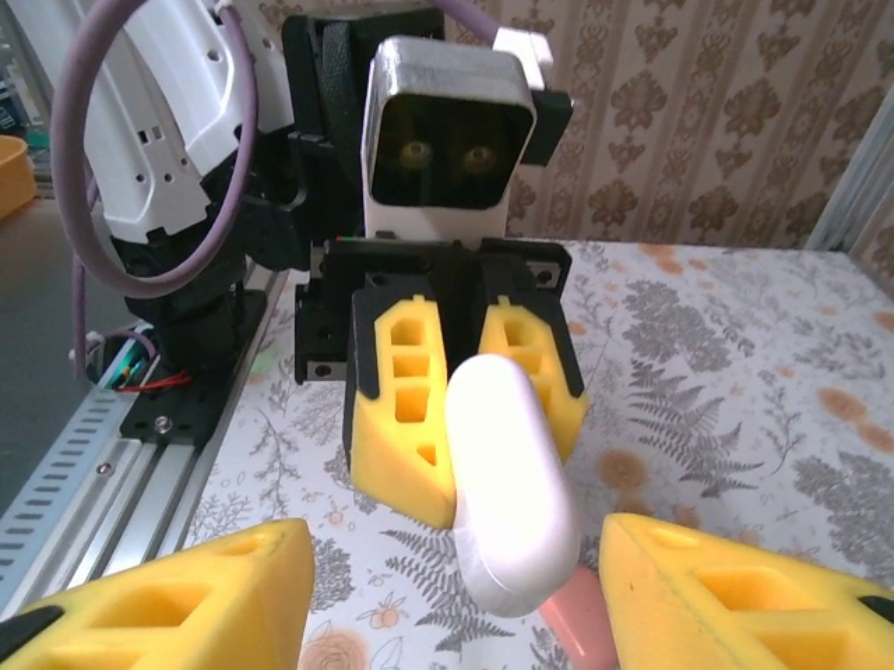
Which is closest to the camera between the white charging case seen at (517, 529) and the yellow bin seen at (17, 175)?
white charging case

